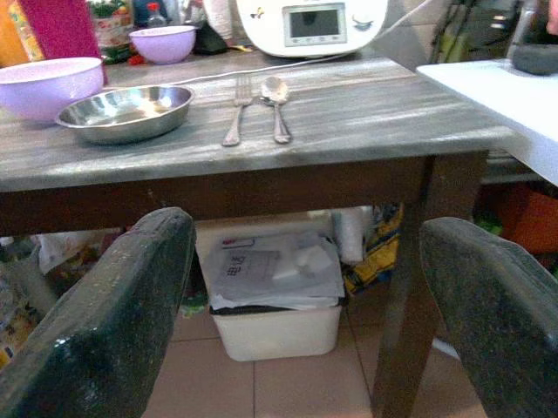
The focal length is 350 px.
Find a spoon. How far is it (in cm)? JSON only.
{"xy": [277, 105], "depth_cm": 46.5}
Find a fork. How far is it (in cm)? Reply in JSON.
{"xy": [233, 134], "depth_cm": 40.1}
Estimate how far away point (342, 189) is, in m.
0.394
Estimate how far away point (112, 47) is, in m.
0.800
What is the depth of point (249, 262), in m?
0.891
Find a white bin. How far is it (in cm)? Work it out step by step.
Position in the image: (274, 326)
Edge pixels: (220, 339), (338, 330)
Apparent size = sqrt((338 - 220)**2 + (339 - 330)**2) = 118 px
Real size ~ 30.8 cm
Distance = focal length * real size / apparent size = 350 * 30.8 / 118 = 91.4 cm
